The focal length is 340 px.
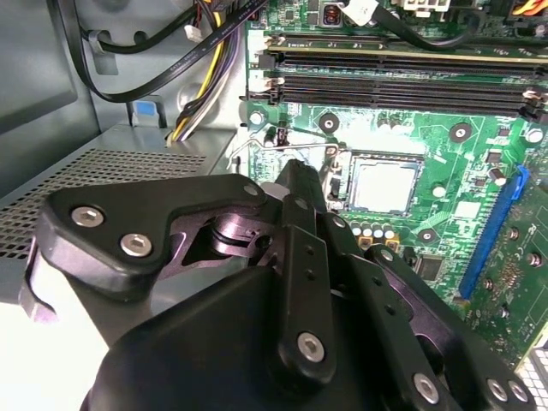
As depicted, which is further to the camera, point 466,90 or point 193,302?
point 466,90

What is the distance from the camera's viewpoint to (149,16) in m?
0.193

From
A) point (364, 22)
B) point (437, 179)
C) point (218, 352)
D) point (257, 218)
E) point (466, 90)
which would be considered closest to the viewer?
point (218, 352)

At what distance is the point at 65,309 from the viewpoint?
0.068 metres

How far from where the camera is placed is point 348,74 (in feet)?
0.602

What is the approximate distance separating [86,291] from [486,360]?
0.318 feet

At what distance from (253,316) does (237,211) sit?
0.041m

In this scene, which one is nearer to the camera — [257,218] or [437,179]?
[257,218]

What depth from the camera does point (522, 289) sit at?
18.4cm

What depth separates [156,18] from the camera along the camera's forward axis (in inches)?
7.59

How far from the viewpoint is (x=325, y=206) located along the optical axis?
0.457 ft

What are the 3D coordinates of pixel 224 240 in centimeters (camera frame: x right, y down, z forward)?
(-1.6, 1.2, 11.3)

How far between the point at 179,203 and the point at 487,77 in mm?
174

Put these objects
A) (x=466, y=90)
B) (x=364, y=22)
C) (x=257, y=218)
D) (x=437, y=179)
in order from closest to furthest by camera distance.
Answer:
(x=257, y=218), (x=364, y=22), (x=466, y=90), (x=437, y=179)

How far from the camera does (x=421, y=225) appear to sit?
231 mm

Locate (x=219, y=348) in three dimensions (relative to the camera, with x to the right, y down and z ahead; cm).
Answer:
(-1.0, 2.7, 6.2)

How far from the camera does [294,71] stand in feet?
0.614

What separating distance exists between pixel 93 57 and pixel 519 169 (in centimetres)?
26.0

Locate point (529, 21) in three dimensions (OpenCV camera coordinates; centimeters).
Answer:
(11.6, -8.2, 15.2)

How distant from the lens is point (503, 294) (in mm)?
201

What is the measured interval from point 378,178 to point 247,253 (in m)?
0.124

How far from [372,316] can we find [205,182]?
0.060 m

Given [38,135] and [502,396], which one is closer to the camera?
[502,396]
